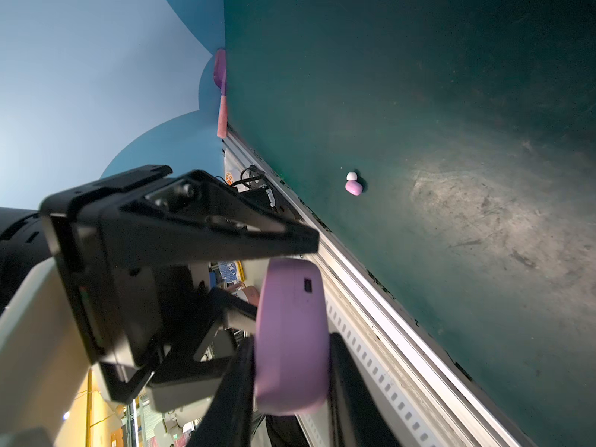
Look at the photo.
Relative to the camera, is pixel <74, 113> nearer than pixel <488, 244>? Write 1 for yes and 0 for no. 0
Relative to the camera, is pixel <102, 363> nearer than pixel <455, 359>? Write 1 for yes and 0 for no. 1
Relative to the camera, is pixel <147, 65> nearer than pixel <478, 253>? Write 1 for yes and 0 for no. 0
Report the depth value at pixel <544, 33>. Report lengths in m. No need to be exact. roughly 0.15m
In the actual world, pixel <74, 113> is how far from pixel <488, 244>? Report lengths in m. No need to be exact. roughly 0.75m
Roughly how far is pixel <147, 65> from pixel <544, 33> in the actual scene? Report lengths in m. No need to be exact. roughly 0.66m
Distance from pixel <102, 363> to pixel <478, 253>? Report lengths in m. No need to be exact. roughly 0.26m
